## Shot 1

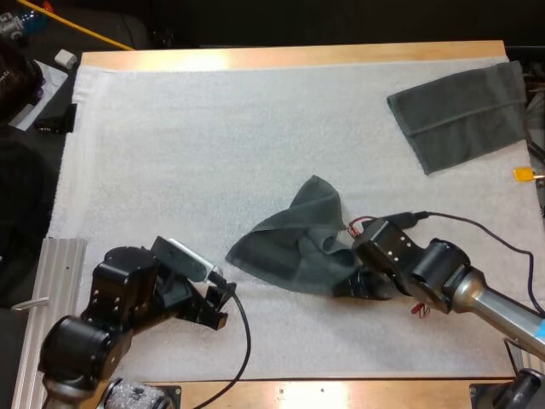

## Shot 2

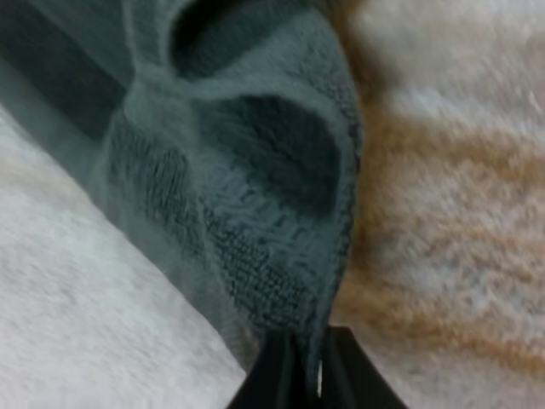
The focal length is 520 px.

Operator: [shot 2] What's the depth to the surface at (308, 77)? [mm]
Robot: 140 millimeters
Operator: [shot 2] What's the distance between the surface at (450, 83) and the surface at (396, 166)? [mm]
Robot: 42 millimeters
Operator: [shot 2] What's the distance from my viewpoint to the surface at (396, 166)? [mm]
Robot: 228 millimeters
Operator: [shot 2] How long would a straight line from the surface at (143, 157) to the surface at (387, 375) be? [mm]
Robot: 142 millimeters
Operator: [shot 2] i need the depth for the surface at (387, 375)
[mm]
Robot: 231 millimeters
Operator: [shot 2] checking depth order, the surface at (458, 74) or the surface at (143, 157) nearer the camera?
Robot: the surface at (143, 157)
